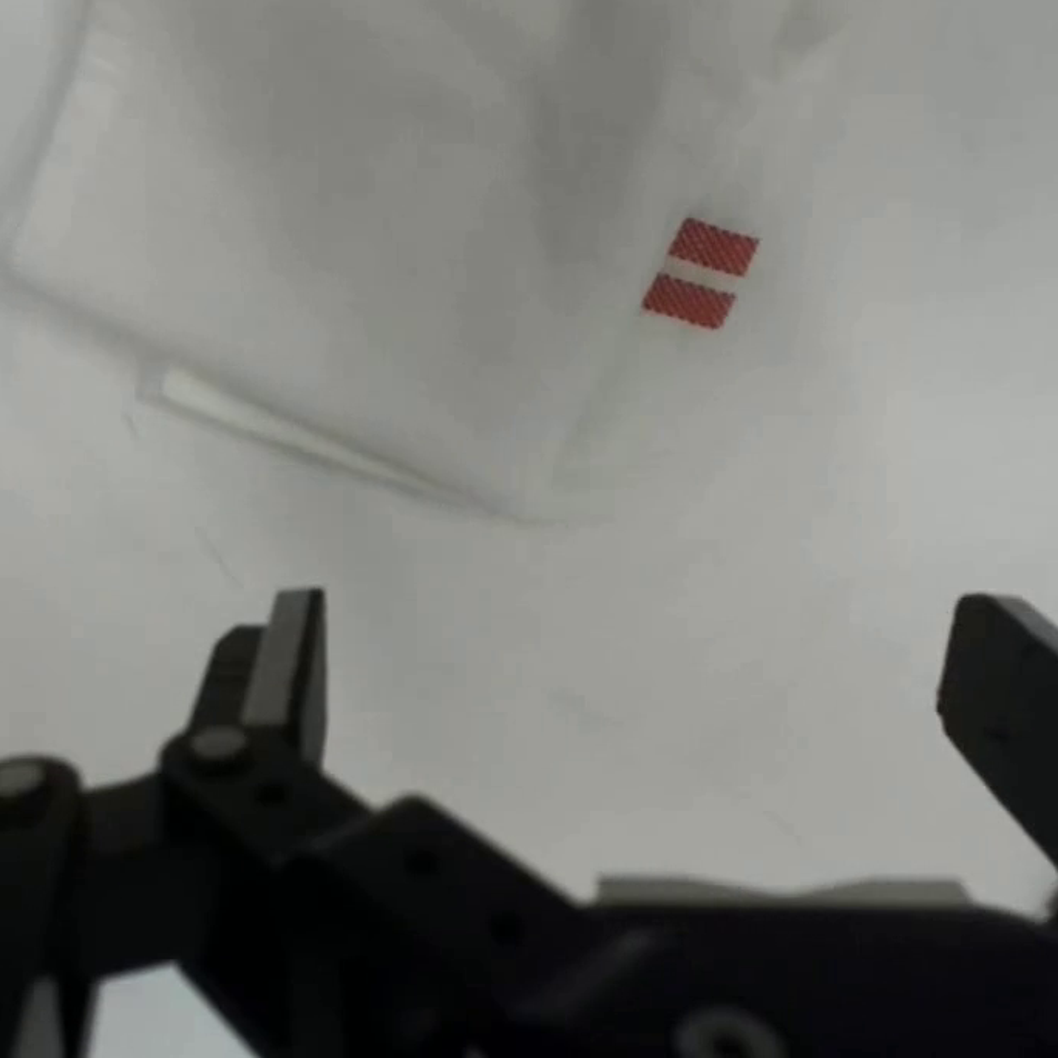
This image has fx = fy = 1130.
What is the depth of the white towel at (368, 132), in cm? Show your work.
True size ≈ 14.9 cm
Edge pixels: (85, 38), (677, 235)
Size in pixels = √((677 - 85)² + (235 - 38)²) = 624 px
Depth = focal length × true size / size in pixels = 1130 × 14.9 / 624 = 27.0 cm
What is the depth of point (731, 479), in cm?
32.2
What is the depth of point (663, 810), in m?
0.379
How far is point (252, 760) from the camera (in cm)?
11.3
